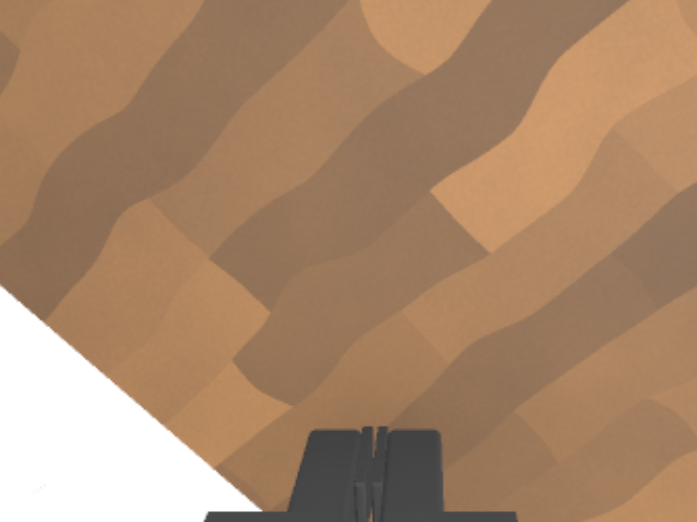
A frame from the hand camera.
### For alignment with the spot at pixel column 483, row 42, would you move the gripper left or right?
Going by the photo, right.

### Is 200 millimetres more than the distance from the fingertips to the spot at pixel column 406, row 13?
yes

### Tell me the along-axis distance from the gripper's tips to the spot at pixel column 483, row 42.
0.006 metres or so.

